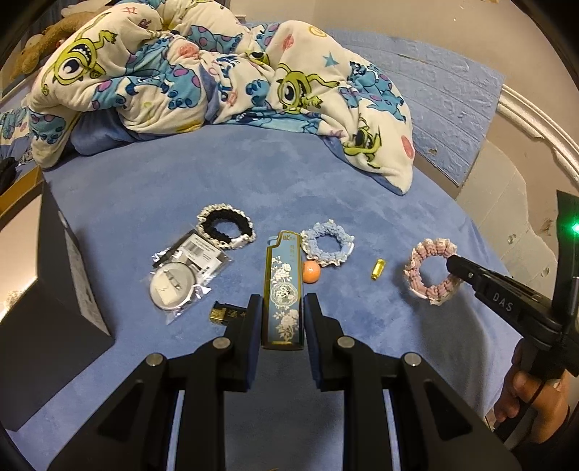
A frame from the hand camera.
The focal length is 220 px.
- camera distance: the blue floral lighter at 283,290 less than the black scrunchie at 226,230?
- yes
- What's the front-to-back distance from the blue scrunchie at 328,243 to the spot at 433,193, relative to the camera? Roughly is fine. Don't use digits.
- twelve centimetres
- Of the two, the black lighter at 226,313 and the orange ball at 311,272, which one is farther back?
- the orange ball
- camera to the rumpled cartoon-print blanket at 217,73 longer than camera to the spot at 257,259?
- yes
